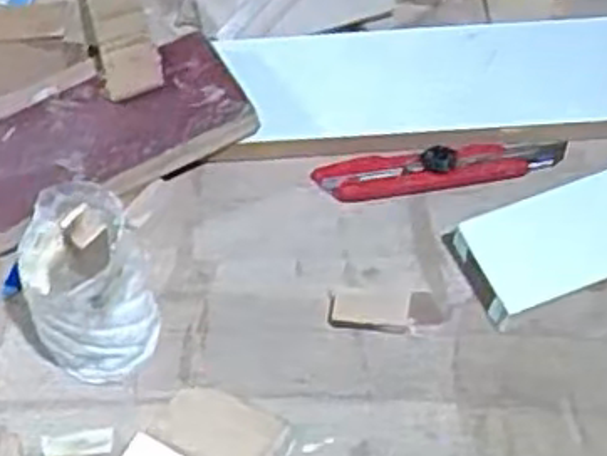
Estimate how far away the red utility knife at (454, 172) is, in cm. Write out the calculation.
Edge pixels: (313, 182), (567, 149)
Physical size across the line of sight: about 16.7 cm
Size in pixels = sqrt((567 - 313)^2 + (182 - 149)^2) = 256 px
Focal length: about 970 px
Depth = focal length * physical size / size in pixels = 970 * 16.7 / 256 = 63.3 cm
